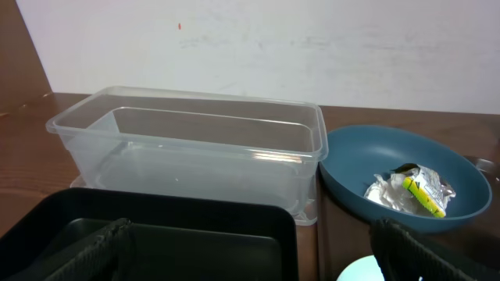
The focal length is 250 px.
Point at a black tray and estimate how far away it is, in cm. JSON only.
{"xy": [207, 240], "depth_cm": 28.1}
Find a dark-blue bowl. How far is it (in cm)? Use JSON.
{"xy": [370, 148], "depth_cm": 41.7}
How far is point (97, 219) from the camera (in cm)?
30.0
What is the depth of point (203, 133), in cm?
40.5
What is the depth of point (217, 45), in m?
0.563
